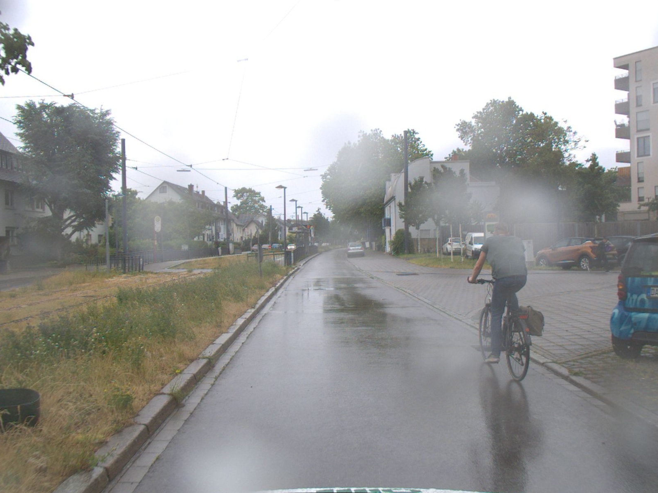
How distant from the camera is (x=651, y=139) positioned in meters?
77.2

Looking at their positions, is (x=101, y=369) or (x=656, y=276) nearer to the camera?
(x=101, y=369)

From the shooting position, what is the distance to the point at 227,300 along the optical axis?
15695 millimetres

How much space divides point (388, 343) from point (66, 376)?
5076 millimetres

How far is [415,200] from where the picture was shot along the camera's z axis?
5842 cm

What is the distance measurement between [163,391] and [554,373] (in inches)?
160

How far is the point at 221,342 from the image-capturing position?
9456 millimetres

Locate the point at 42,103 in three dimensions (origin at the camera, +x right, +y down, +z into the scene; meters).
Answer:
(-22.50, -10.73, 52.35)

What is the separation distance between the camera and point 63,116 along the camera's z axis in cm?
5105

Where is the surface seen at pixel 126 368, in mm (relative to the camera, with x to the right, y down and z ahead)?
(-2091, 1206, 6885)

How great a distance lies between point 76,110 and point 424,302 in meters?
42.7

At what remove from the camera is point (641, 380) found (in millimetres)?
7104

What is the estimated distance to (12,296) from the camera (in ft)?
71.9

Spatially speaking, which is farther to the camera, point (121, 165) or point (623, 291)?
point (121, 165)

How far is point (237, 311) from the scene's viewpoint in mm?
13319

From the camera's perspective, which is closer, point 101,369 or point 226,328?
point 101,369

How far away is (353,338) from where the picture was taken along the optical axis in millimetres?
10633

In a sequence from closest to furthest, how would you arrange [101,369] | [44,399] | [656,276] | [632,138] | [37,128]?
[44,399] → [101,369] → [656,276] → [37,128] → [632,138]

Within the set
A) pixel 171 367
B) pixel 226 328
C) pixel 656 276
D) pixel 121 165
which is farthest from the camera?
pixel 121 165

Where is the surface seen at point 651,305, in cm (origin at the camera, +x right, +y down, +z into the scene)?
(391, 68, 803)

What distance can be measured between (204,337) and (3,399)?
15.5 ft

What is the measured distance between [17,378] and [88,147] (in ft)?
161

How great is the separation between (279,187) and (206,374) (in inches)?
1242
